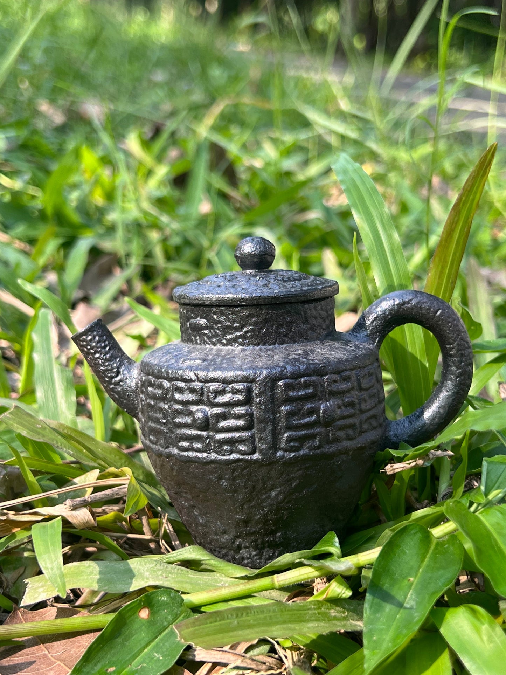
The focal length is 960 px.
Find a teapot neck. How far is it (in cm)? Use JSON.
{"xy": [257, 323], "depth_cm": 24.4}
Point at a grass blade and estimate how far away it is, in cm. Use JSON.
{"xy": [386, 279], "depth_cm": 28.3}
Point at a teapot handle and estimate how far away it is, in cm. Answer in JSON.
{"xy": [450, 355], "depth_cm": 25.2}
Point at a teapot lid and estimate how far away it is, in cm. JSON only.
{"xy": [255, 281], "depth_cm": 24.7}
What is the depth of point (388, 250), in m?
0.288
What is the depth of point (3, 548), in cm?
25.2
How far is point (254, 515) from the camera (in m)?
0.243
